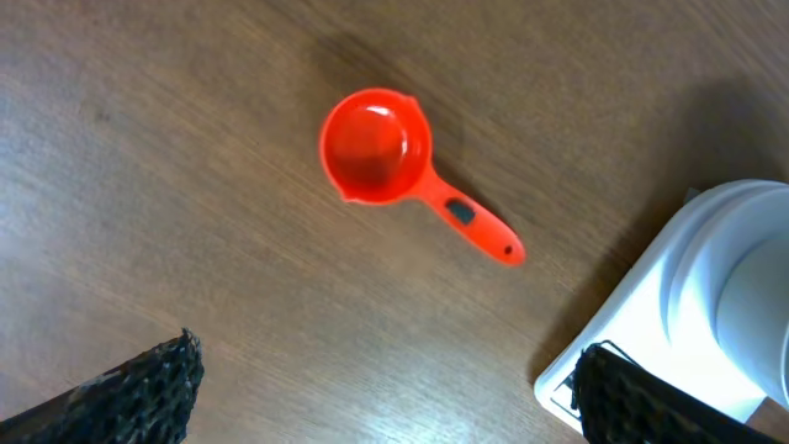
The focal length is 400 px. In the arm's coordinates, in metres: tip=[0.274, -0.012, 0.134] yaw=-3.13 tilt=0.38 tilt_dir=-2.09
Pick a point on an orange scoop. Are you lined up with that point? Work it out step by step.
Orange scoop: at (375, 146)
Where the gripper would land: (344, 247)
Offset right in the image ~ 0.017 m
Offset up in the image ~ 0.059 m
Image right, in the arm's axes = (cos(yaw), sin(yaw)) = (cos(-3.13), sin(-3.13)) = (-1.000, -0.012)
Image up, in the arm's axes = (-sin(yaw), cos(yaw)) = (0.012, -1.000)
Move = offset right * image right + offset up * image up = 0.017 * (-1.000, -0.012) + 0.059 * (0.012, -1.000) = (-0.016, -0.059) m
Target = tip + move = (0.274, -0.012) + (-0.016, -0.059) = (0.258, -0.071) m
Length of the move = sqrt((-0.016)**2 + (-0.059)**2) = 0.061 m
Lined up (within 0.02 m)? 0.061 >= 0.02, so no
